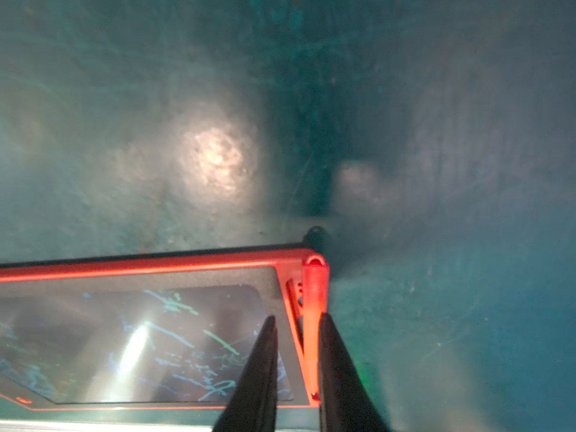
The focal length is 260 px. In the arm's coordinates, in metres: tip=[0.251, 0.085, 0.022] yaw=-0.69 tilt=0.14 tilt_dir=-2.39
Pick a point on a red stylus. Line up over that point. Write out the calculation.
Red stylus: at (315, 285)
Where the gripper would land: (295, 308)
Error right in the picture ≈ 0.007 m
Error up in the picture ≈ 0.017 m
Picture right, in the arm's axes = (cos(yaw), sin(yaw)) = (cos(-0.69), sin(-0.69)) = (0.771, -0.637)
Picture up, in the arm's axes = (-sin(yaw), cos(yaw)) = (0.637, 0.771)
Move = error right × picture right + error up × picture up = 0.007 × (0.771, -0.637) + 0.017 × (0.637, 0.771) = (0.016, 0.009) m
Goal = tip + move = (0.251, 0.085) + (0.016, 0.009) = (0.267, 0.094) m
Length of the move = √(0.016² + 0.009²) = 0.018 m
Lined up before the move (within 0.02 m)? 0.018 < 0.02, so yes
